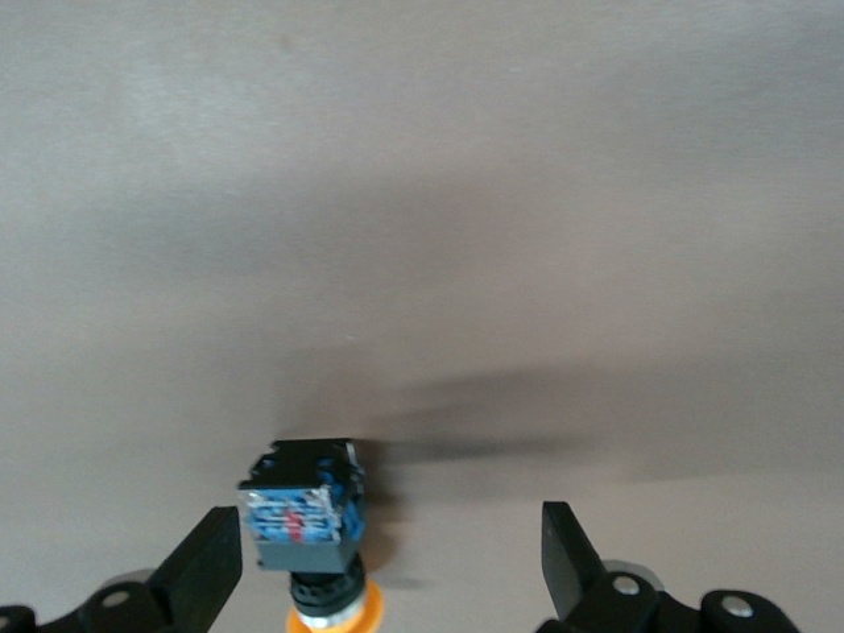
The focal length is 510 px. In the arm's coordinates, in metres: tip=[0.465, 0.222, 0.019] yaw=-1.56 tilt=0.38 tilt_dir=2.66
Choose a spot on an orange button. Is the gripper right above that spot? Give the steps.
Orange button: at (313, 521)
Going straight down, the gripper lands at: (412, 458)
Gap right in the image ≈ -0.025 m
Gap up in the image ≈ -0.002 m
Image right, in the arm's axes = (cos(yaw), sin(yaw)) = (cos(-1.56), sin(-1.56)) = (0.011, -1.000)
Image up, in the arm's axes = (-sin(yaw), cos(yaw)) = (1.000, 0.011)
Move = gap right × image right + gap up × image up = -0.025 × (0.011, -1.000) + (-0.002) × (1.000, 0.011) = (-0.002, 0.025) m
Goal = tip + move = (0.465, 0.222) + (-0.002, 0.025) = (0.463, 0.247) m
Length of the move = √((-0.002)² + 0.025²) = 0.025 m
Lined up (within 0.02 m)? 0.025 ≥ 0.02, so no
